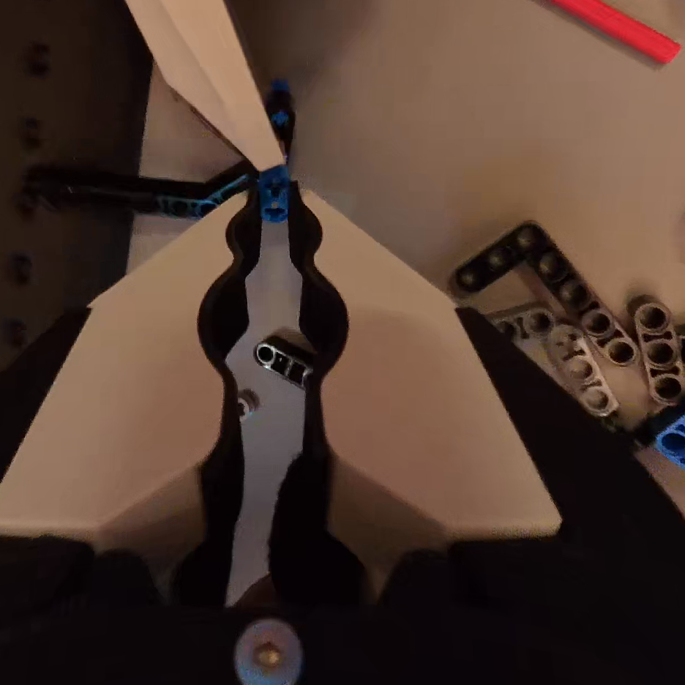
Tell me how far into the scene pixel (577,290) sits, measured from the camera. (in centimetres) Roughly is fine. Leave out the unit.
15

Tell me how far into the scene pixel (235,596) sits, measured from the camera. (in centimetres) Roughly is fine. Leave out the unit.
21

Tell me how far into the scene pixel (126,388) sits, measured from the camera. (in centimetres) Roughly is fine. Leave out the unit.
8

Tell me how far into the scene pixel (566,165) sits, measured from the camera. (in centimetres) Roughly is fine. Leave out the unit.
14

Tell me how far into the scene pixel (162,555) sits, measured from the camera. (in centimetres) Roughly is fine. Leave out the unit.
7

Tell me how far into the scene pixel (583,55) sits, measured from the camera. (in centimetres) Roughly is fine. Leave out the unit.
13

